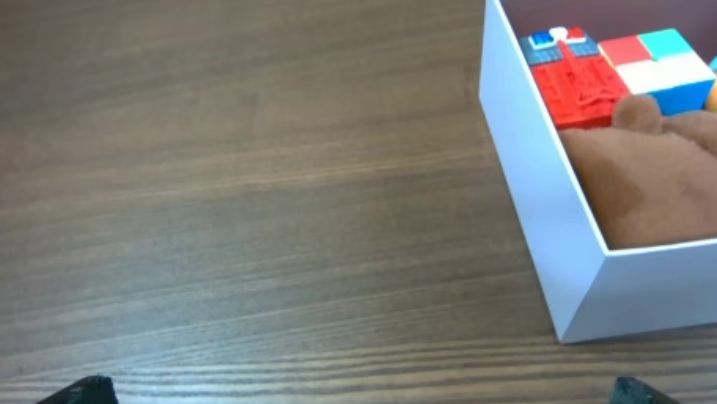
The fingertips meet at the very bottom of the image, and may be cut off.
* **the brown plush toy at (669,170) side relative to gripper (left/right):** Right.
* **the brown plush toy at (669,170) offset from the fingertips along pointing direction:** 14.1 cm.
